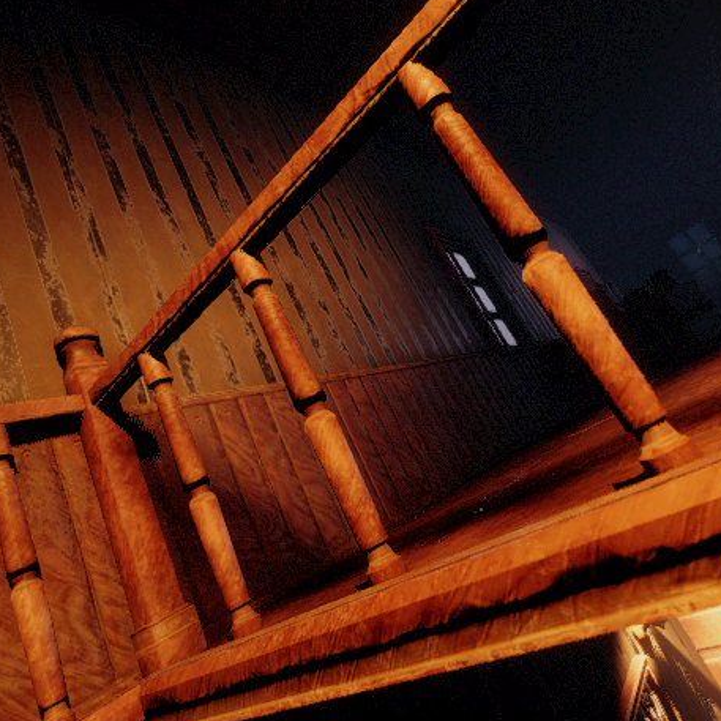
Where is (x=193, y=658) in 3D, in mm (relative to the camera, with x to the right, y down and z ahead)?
(-410, 725, 1310)

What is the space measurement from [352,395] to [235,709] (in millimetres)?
1877

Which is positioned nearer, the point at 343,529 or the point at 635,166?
the point at 343,529

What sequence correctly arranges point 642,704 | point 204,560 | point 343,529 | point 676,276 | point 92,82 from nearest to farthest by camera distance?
point 204,560 → point 343,529 → point 92,82 → point 642,704 → point 676,276

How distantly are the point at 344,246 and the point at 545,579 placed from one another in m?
3.35

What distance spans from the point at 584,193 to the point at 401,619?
40.4 ft

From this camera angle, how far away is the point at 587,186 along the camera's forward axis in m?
10.9

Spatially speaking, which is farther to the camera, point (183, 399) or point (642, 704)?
point (642, 704)

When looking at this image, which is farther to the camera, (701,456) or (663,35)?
(663,35)

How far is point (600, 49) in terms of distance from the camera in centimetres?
647

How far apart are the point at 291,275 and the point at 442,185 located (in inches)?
166

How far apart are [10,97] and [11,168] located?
0.47 meters

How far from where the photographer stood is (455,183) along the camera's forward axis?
7106mm

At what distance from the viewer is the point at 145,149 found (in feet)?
9.08

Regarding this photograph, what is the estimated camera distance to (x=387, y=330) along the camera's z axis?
361 cm

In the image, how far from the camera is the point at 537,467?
1842 millimetres

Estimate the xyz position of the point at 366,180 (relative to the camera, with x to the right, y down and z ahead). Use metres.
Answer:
(0.06, -1.78, 4.82)

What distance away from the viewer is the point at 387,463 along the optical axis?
110 inches

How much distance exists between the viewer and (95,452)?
5.50 ft

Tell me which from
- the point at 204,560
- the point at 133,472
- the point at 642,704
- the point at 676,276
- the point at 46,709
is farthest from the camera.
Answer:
the point at 676,276

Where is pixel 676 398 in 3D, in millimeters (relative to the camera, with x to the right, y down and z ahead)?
(1083, 123, 1742)

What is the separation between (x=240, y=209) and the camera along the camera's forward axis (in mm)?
3110

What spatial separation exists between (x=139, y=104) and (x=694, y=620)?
19.1 ft
